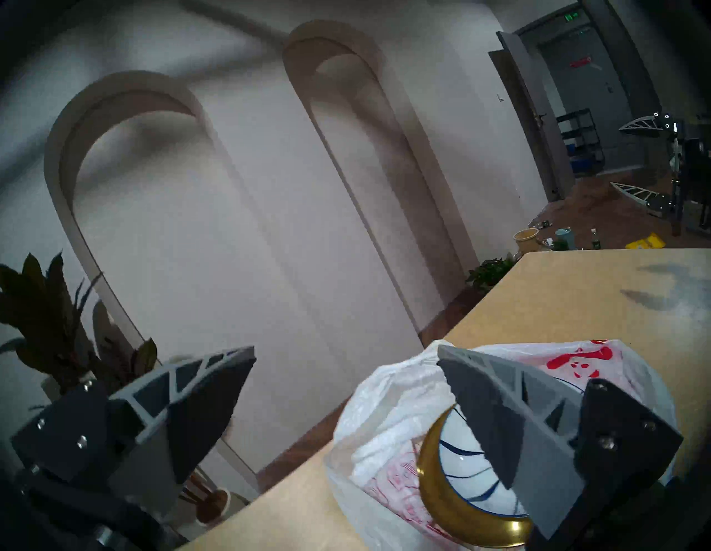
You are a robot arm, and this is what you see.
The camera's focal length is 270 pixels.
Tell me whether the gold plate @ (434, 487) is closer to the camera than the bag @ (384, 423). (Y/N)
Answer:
Y.
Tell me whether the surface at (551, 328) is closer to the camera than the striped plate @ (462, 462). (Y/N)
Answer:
N.
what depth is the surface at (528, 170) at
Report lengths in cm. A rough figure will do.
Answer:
Approximately 289 cm.
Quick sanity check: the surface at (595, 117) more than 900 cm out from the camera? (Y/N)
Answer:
N.
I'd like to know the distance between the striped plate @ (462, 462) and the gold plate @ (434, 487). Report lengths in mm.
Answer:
Approximately 47 mm.
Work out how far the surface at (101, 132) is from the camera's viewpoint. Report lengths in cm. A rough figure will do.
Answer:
Approximately 108 cm.
